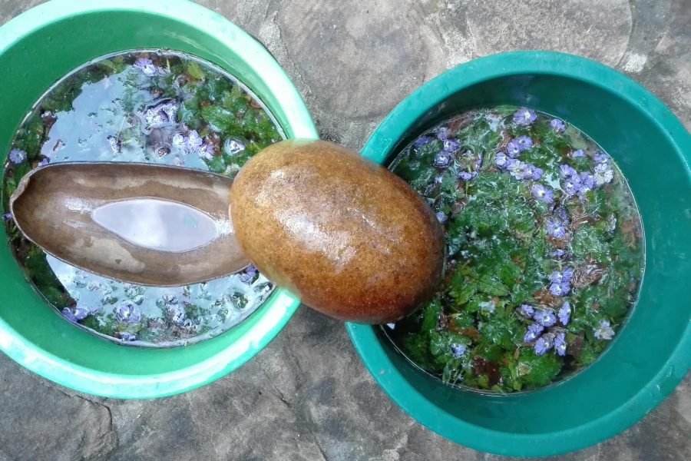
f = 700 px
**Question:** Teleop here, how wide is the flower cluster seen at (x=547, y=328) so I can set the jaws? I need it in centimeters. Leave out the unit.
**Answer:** 5.5

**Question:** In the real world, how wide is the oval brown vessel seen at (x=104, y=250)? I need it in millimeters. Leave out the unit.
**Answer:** 118

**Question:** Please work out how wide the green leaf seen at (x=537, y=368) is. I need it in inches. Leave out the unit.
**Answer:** 1.5

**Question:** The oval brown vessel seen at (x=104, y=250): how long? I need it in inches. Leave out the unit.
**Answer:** 9.3

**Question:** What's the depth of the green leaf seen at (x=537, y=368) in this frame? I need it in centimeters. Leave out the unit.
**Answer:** 75.2

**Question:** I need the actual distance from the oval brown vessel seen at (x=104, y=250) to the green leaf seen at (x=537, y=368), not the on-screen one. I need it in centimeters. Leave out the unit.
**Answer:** 47.3

